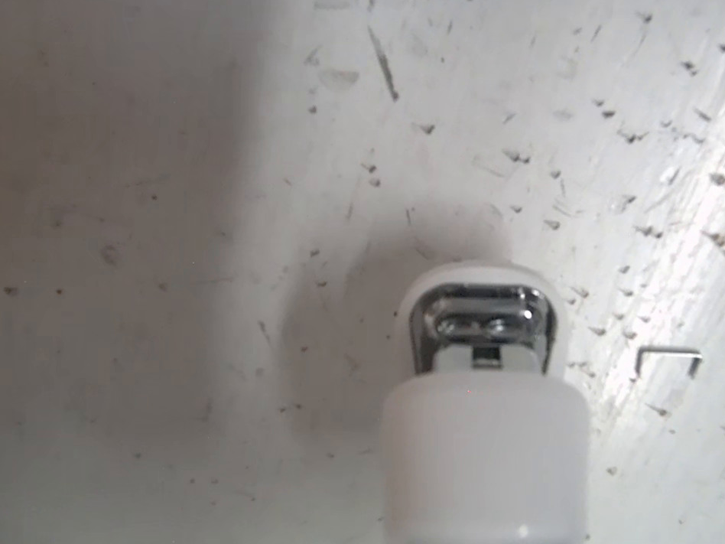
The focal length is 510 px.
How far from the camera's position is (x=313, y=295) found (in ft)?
0.37

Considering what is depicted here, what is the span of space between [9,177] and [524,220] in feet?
0.33

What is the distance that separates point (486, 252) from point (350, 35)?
0.04m

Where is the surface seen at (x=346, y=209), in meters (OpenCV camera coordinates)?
(-0.002, -0.011, 0.104)

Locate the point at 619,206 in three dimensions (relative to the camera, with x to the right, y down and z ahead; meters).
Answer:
(0.049, -0.012, 0.091)

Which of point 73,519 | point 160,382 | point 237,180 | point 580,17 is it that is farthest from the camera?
point 73,519

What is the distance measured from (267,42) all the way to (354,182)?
27 millimetres

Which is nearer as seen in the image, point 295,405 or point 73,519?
point 295,405

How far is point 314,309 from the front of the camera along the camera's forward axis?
0.371 ft

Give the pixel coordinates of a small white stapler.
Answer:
(482, 457)

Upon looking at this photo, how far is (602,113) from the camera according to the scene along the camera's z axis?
8.6 centimetres

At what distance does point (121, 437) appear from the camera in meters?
0.14

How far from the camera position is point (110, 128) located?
0.11 meters

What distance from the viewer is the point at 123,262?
11.9cm

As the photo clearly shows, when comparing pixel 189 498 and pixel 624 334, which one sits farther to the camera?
pixel 189 498

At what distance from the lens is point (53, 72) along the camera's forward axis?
10.9 centimetres

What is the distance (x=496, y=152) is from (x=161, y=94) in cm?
6.2

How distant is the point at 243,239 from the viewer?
4.38 inches
